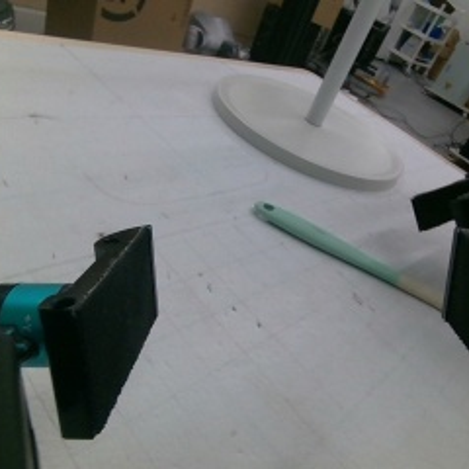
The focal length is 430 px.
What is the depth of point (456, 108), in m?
4.094
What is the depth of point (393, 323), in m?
0.245
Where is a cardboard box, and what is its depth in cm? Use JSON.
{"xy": [139, 24], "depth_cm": 171.3}
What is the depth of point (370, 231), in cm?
32.3
